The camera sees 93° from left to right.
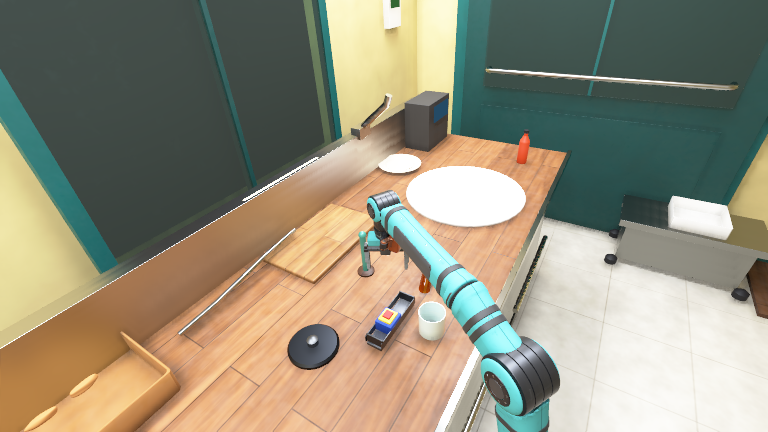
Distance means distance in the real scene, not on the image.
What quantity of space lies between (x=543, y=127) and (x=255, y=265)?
2421mm

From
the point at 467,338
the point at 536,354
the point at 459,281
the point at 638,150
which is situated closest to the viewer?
the point at 536,354

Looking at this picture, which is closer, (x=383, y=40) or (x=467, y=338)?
(x=467, y=338)

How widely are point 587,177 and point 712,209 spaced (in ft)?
2.575

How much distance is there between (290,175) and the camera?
5.225 ft

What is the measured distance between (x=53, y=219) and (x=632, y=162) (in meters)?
3.300

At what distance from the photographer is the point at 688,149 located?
242.1 centimetres

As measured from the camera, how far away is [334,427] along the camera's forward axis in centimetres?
94.5

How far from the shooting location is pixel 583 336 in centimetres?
220.5

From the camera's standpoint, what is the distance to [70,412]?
3.307 ft

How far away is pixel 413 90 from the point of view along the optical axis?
335.3 cm

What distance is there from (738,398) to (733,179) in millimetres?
1396

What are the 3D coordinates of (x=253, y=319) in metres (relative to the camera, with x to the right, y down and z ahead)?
(-0.453, 0.359, 1.261)

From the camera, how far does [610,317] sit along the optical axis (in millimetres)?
2311

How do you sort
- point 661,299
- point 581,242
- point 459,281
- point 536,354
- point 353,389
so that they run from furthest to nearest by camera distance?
point 581,242 → point 661,299 → point 353,389 → point 459,281 → point 536,354

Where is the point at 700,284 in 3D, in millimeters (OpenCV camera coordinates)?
(2180, 472, 2501)

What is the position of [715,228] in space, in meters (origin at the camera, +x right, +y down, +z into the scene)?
(2.060, 0.078, 2.257)

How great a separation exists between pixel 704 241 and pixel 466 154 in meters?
1.605

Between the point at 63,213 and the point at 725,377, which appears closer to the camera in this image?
the point at 63,213

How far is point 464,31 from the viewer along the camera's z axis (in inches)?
111.70

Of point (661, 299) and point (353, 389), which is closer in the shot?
point (353, 389)

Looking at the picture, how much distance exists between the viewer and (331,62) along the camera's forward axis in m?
2.171

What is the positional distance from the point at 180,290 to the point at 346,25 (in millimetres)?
1913
